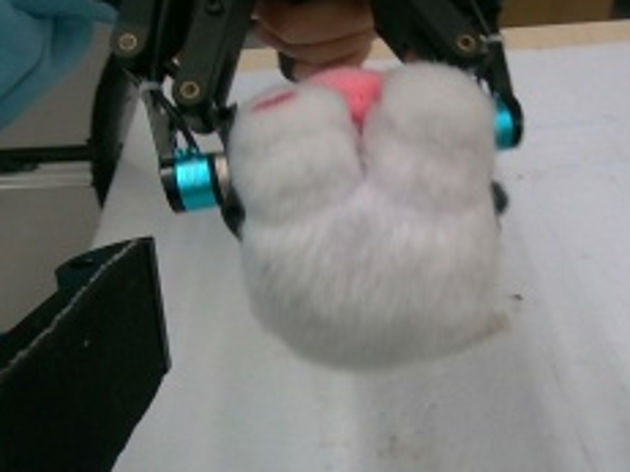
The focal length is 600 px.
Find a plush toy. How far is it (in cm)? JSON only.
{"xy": [358, 145], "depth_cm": 9.9}
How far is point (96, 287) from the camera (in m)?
0.075
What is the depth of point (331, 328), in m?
0.101
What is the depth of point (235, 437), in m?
0.283
